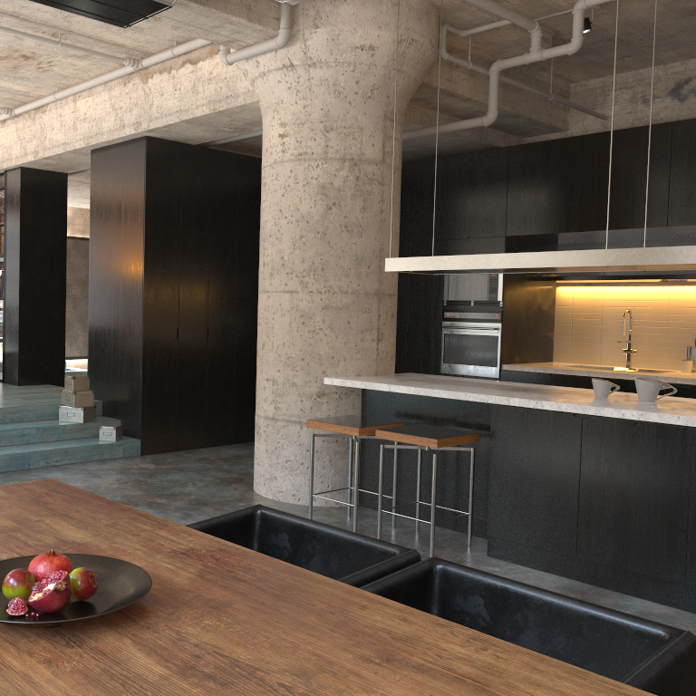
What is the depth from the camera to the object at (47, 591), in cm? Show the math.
Edges: (29, 596), (70, 596)
Physical size parallel to the image plane ≈ 8.8 cm
Size in the image = 70 − 29 = 41 px
Focal length ≈ 800 px
Depth = focal length × physical size ÷ size in the image = 800 × 8.8 ÷ 41 = 171.7 cm
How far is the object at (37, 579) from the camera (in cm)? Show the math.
Edges: (2, 585), (70, 585)
Physical size parallel to the image plane ≈ 15.1 cm
Size in the image = 70 − 2 = 68 px
Depth = focal length × physical size ÷ size in the image = 800 × 15.1 ÷ 68 = 177.6 cm
